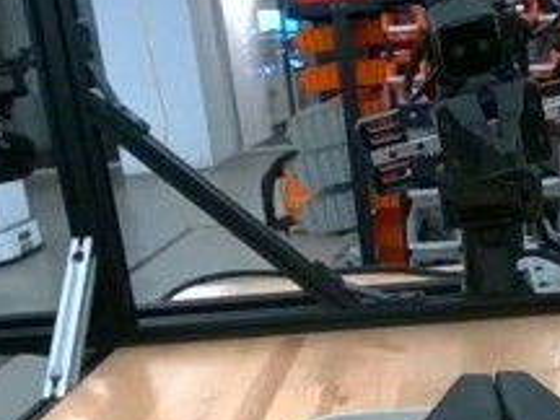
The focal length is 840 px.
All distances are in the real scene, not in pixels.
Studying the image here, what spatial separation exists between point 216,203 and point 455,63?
26.9cm

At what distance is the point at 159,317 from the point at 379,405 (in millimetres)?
296

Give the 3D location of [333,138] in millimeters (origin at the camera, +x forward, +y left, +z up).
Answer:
(3057, -202, 254)

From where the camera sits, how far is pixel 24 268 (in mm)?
4345

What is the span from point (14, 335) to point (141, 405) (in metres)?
0.222

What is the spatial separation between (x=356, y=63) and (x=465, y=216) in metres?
2.122

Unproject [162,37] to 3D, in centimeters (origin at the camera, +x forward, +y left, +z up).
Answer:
(547.1, 70.4, 106.4)

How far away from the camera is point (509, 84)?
0.565 m

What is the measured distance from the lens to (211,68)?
5474 mm

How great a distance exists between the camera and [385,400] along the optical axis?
23.40 inches

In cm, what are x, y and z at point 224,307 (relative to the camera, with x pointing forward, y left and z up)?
(81.5, 5.0, -9.4)

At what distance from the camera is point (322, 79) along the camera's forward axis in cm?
290.3

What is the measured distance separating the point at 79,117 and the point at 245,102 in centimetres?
477.3

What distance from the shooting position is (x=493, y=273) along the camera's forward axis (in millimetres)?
726

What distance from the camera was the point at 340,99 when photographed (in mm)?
2955

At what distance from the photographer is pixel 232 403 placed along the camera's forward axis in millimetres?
634

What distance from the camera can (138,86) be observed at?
217.42 inches

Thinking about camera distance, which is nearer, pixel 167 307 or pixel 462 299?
pixel 462 299

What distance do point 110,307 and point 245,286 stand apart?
0.145m
